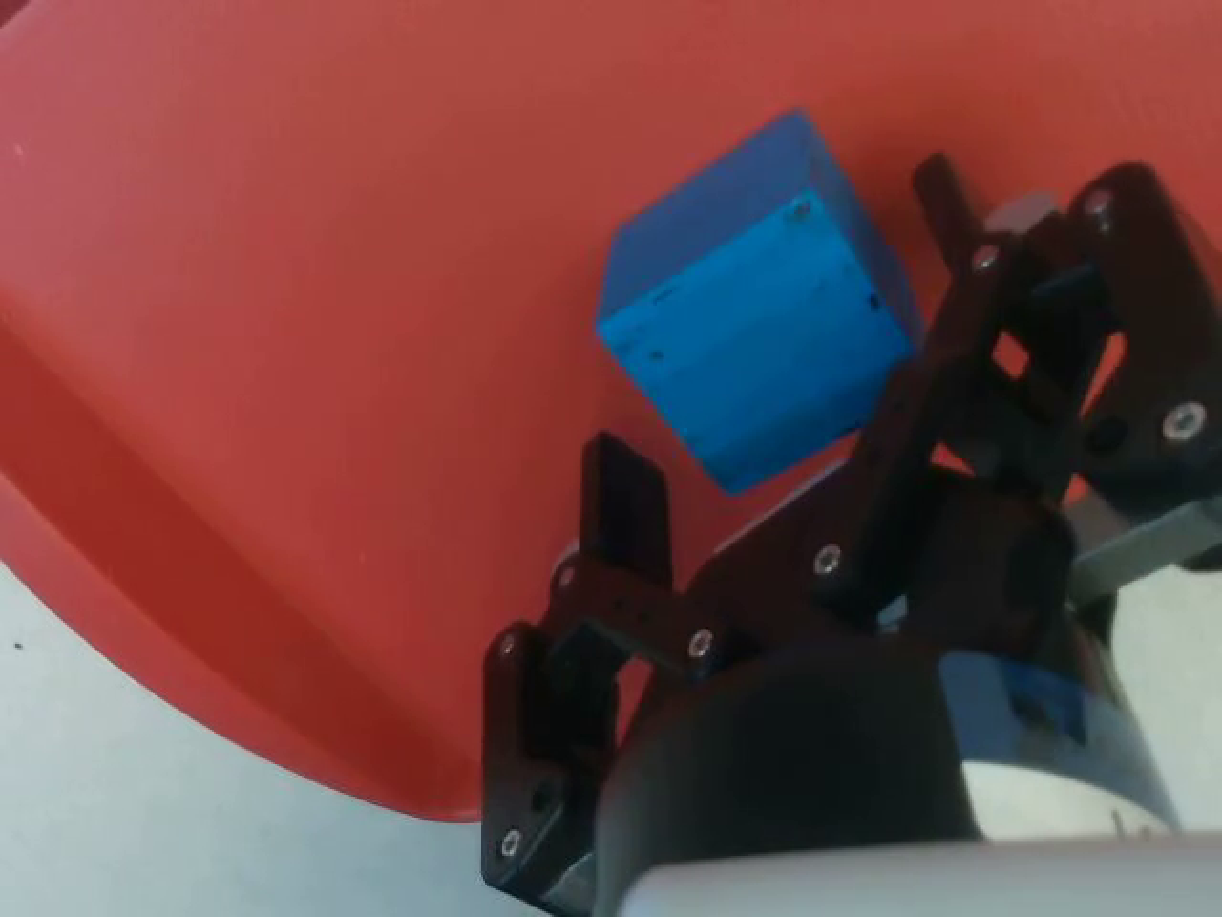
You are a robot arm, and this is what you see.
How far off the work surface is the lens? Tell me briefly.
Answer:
It's 24.9 cm up.
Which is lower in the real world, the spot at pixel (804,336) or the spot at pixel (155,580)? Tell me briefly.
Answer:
It's the spot at pixel (155,580).
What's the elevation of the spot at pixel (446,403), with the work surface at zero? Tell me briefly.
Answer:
Its height is 0.0 cm.
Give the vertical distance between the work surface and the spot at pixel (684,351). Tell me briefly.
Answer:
It's 5.5 cm up.
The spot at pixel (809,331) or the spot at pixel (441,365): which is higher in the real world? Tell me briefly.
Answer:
The spot at pixel (809,331) is higher.
